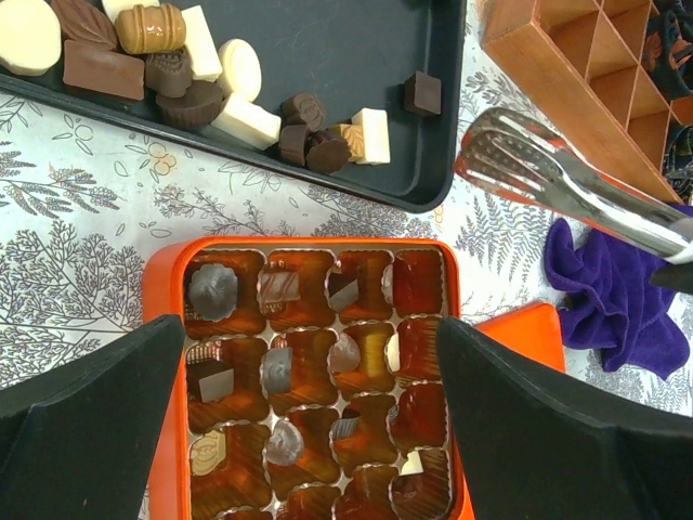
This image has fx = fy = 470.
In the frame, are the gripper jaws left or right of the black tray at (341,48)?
left

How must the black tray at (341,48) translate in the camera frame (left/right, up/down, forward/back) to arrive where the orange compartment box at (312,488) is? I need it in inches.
left by 0.8; down by 10.7; back by 2.8

